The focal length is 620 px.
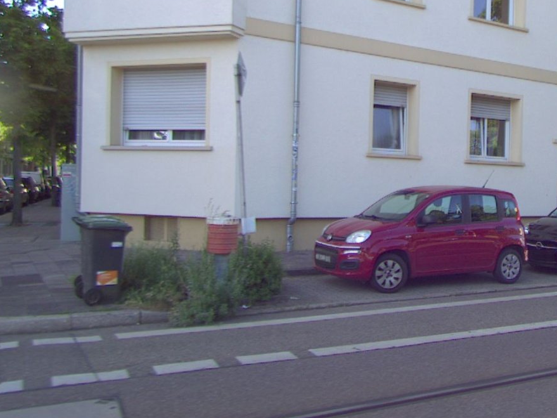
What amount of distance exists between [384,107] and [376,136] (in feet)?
3.21

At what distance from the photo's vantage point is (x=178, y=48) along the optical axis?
12.1 m

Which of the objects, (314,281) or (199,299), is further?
(314,281)

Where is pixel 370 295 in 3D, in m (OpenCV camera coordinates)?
(1.27, 1.15, 8.56)

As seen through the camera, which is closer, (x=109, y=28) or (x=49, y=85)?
(x=109, y=28)

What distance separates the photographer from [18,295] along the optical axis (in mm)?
7781

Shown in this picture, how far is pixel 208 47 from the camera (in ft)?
38.6

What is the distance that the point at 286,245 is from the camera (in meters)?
12.2

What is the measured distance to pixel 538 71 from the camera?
14.5 m

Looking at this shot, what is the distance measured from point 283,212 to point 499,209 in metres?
4.15

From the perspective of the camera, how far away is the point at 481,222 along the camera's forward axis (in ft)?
31.5

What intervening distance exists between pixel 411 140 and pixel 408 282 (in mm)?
4612

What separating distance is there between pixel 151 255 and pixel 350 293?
270 cm

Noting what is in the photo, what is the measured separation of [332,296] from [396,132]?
604cm

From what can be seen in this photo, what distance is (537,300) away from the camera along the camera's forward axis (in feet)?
26.0

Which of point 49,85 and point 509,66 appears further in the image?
point 49,85

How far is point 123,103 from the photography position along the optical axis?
1305 centimetres

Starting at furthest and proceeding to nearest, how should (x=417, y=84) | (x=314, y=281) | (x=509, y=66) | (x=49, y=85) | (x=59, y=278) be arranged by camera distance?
1. (x=49, y=85)
2. (x=509, y=66)
3. (x=417, y=84)
4. (x=314, y=281)
5. (x=59, y=278)

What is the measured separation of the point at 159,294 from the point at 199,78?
18.8ft

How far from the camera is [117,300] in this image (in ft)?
24.7

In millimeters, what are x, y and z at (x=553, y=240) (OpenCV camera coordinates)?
(4991, 563, 10727)

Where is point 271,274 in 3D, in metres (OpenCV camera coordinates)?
(-0.06, 0.83, 8.40)

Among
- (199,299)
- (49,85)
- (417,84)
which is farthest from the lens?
(49,85)
